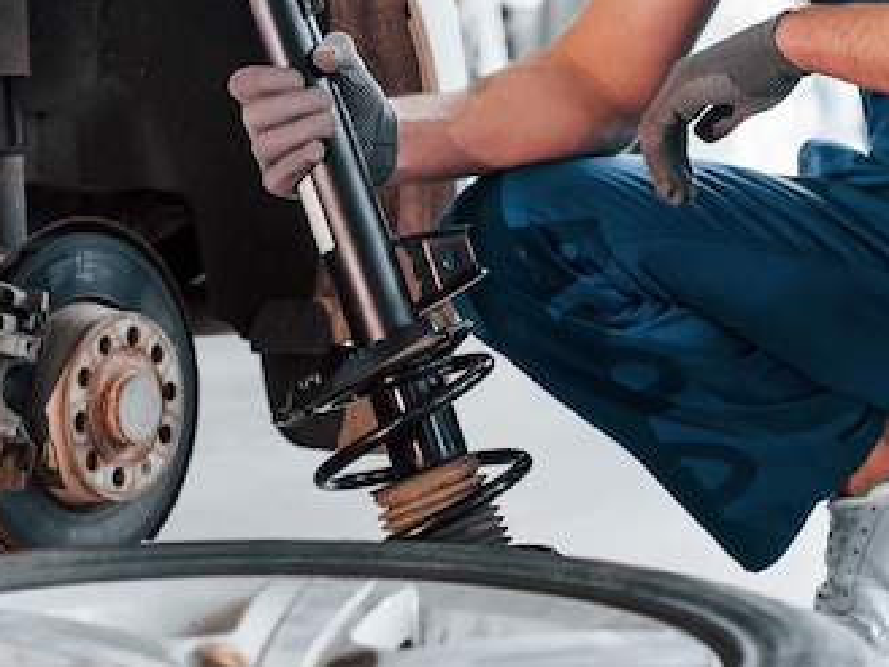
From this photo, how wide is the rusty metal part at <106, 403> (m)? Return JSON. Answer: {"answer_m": 0.16}
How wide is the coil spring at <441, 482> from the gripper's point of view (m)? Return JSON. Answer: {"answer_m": 0.16}
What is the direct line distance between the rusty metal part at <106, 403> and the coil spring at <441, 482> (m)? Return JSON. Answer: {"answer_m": 0.37}
